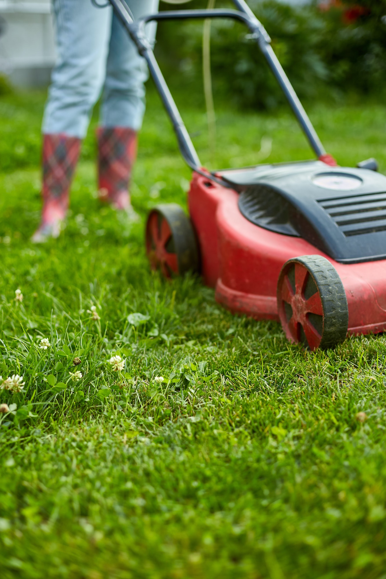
**How wide does the lawn mower wheel @ column 312, row 302 measure? Reply in plain English.**
Close to 0.17 meters.

**How long is the red and grey boot @ column 56, row 181, measured along its longest visible side? Reply in plain English.**
I'd guess 0.29 meters.

**Tell me how long the circular label on mower is, end to end. Reply in plain English.**
It's about 0.10 meters long.

